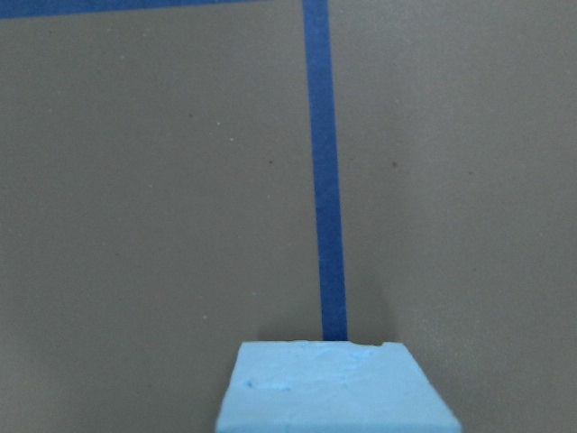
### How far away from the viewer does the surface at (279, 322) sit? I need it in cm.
16.5 cm

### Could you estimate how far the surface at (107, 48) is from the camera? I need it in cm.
16.3 cm

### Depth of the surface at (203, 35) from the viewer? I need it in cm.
16.3 cm

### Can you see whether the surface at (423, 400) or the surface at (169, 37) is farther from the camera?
the surface at (169, 37)

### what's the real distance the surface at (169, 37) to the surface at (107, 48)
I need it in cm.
2.4 cm

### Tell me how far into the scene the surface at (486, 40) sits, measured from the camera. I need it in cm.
16.3 cm

